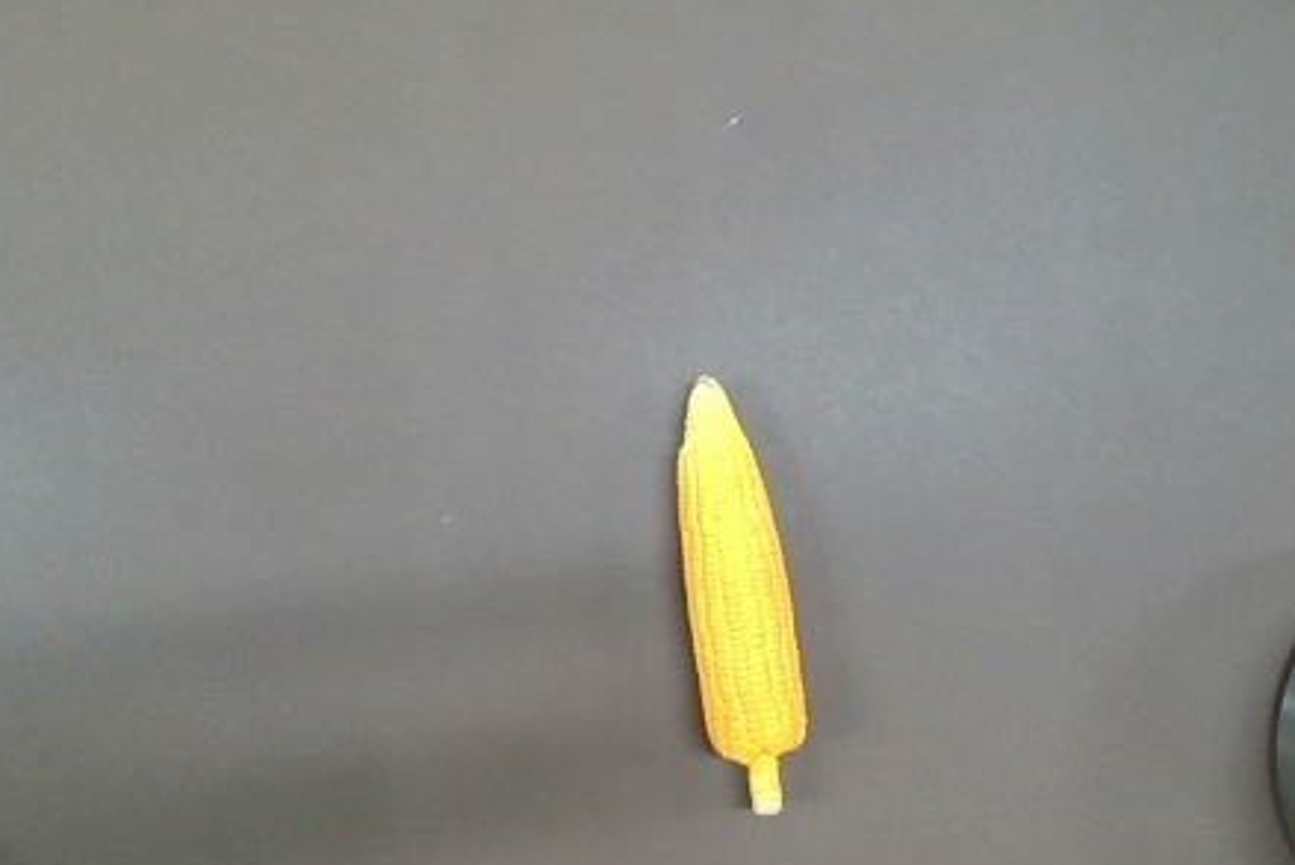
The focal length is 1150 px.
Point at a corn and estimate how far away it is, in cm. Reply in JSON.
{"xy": [738, 591], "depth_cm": 52.0}
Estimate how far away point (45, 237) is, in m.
0.549
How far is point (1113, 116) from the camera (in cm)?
54.2
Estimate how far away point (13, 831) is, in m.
0.575
